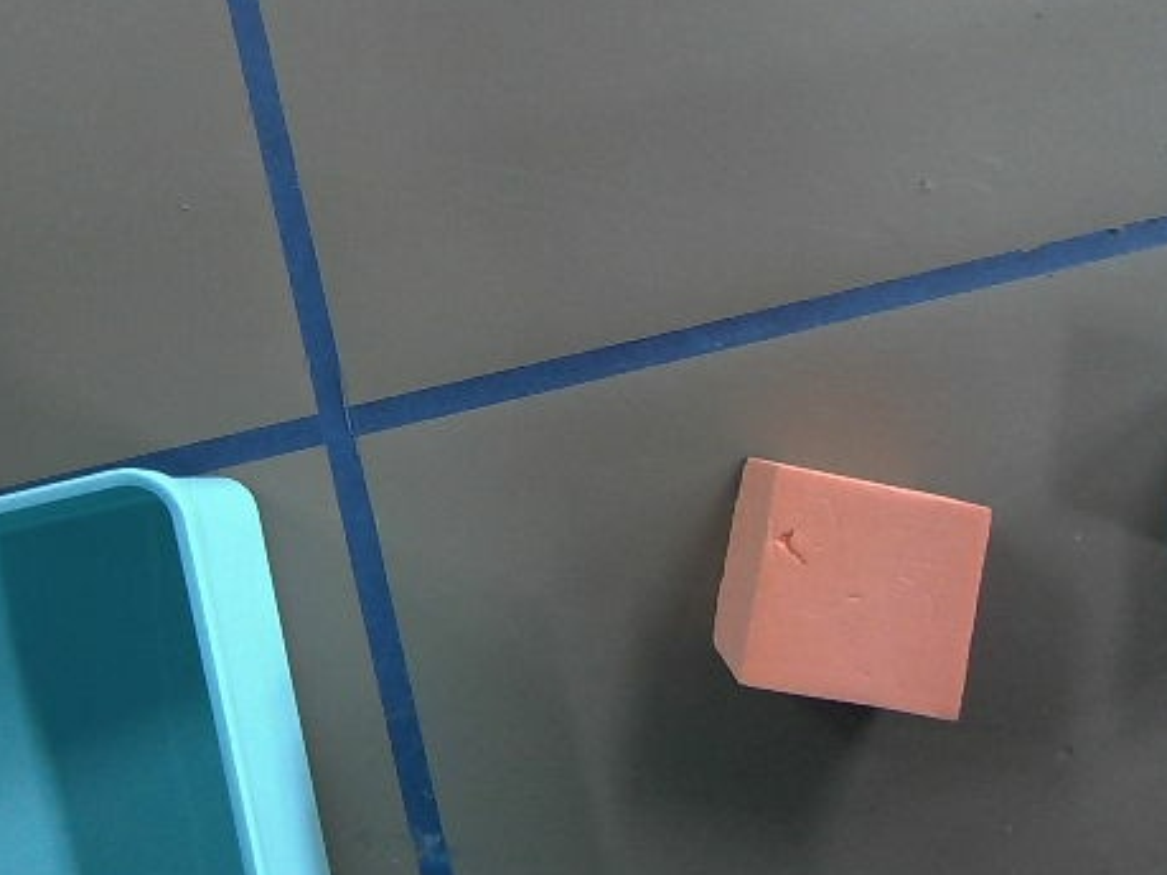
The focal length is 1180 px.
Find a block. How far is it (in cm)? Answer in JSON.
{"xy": [855, 573], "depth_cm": 32.7}
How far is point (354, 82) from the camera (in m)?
0.384
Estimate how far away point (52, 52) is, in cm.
37.7
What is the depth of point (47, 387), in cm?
37.0
